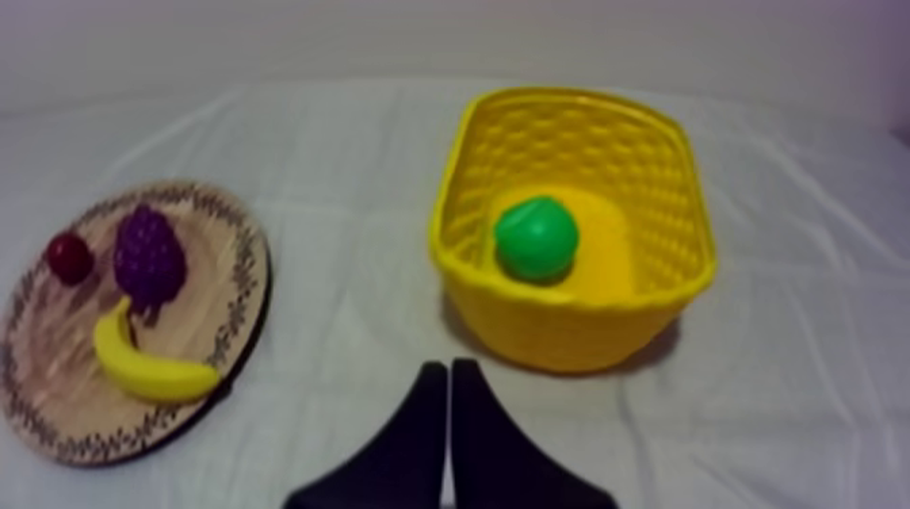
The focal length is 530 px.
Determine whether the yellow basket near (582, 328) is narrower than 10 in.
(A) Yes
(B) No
(A) Yes

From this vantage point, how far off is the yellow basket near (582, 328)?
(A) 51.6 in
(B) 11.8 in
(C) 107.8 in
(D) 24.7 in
(B) 11.8 in

